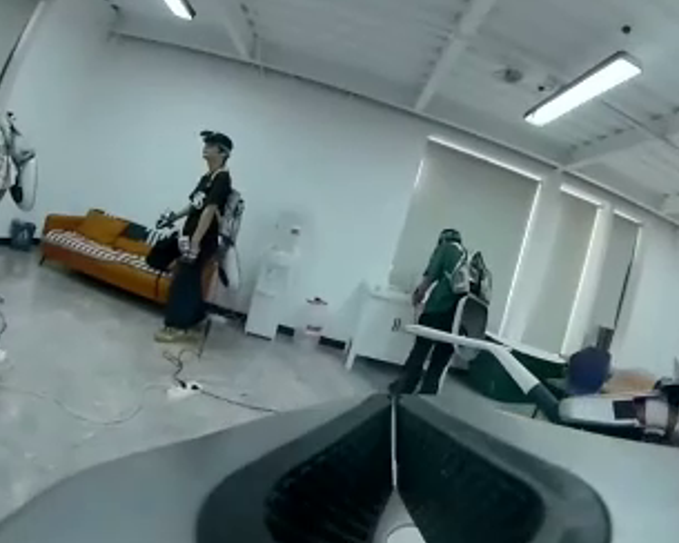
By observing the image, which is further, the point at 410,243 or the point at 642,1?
the point at 410,243

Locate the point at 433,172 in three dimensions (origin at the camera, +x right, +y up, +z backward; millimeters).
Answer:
(1025, 1102, -3526)

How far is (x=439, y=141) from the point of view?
11.353 feet

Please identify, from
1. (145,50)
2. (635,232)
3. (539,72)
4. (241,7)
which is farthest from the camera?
(635,232)

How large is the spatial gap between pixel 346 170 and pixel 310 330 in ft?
5.55

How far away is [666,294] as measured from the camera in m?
3.56

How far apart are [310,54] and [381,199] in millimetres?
1714

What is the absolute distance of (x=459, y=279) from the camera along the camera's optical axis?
2256 mm

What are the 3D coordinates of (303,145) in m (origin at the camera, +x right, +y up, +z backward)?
(-0.403, 1.317, -3.424)

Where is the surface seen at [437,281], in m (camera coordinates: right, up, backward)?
(0.718, -0.083, -2.422)

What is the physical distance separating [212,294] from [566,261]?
4.21 m

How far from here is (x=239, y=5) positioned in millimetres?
2425

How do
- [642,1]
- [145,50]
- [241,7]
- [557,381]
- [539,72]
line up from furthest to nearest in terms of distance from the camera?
1. [145,50]
2. [557,381]
3. [241,7]
4. [539,72]
5. [642,1]

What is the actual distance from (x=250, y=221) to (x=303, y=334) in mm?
1283

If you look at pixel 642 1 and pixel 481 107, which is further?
pixel 481 107

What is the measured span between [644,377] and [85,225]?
6077 millimetres

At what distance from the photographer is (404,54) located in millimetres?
2550

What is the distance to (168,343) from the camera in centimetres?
255.2

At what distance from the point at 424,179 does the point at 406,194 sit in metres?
0.28

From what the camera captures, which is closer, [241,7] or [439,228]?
[241,7]

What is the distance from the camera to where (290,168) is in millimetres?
3444

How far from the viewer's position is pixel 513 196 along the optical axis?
3.58 m

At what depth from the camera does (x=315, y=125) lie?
340.2 centimetres
